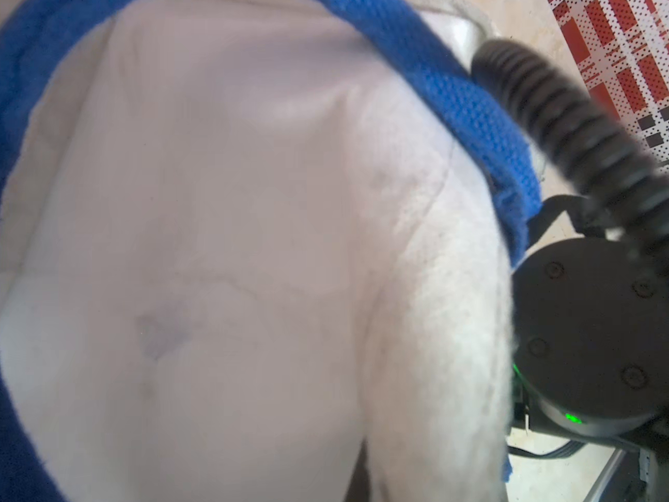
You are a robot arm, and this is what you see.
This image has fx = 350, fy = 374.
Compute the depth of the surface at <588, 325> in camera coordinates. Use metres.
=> ~0.103 metres
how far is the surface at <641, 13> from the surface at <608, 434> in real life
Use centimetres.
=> ~62.7 centimetres
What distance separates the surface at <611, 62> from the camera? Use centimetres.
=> ~48.5 centimetres
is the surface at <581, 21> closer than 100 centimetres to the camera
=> yep
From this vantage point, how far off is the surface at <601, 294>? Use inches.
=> ~4.1 inches
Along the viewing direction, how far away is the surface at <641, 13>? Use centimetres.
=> ~42.6 centimetres
